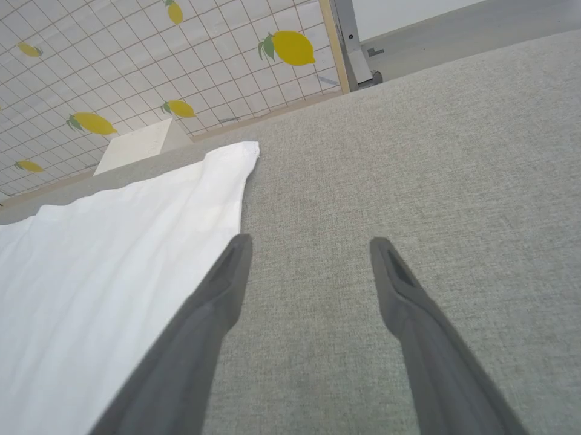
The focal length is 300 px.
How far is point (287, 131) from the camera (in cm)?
25.9
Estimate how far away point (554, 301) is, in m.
0.121
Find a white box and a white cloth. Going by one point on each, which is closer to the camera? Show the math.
White box: pixel (139, 145), depth: about 80.1 cm
White cloth: pixel (94, 272), depth: about 22.0 cm
Comparison: 22.0 < 80.1
Answer: white cloth
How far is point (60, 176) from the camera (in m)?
1.003
